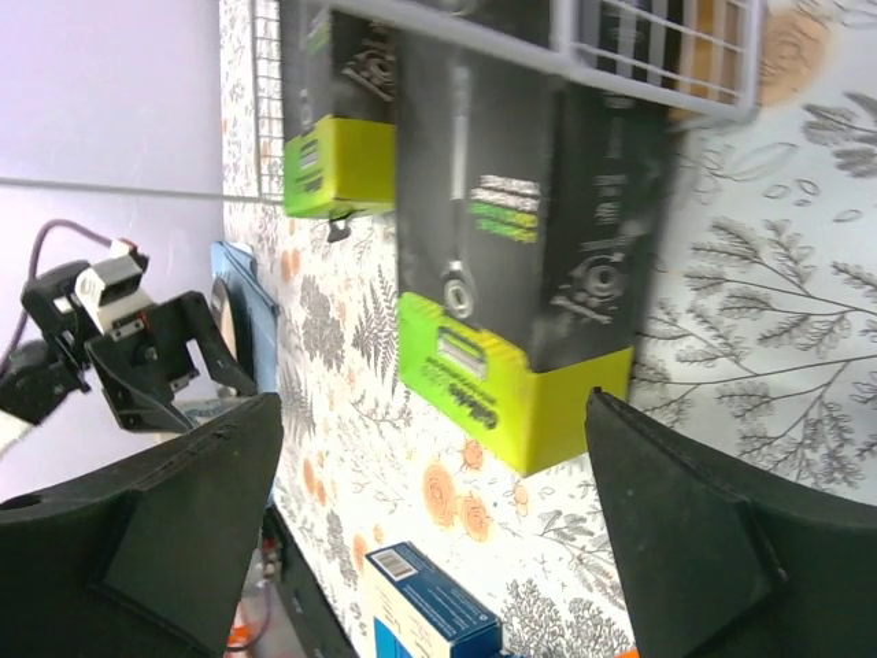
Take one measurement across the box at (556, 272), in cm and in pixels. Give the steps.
Real size ≈ 10.7 cm
Endpoints: (397, 239), (643, 290)
Size in pixels = √((643 - 397)² + (290 - 239)²) = 251 px
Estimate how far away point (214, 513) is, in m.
0.103
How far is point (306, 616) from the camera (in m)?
0.657
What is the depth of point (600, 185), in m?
0.170
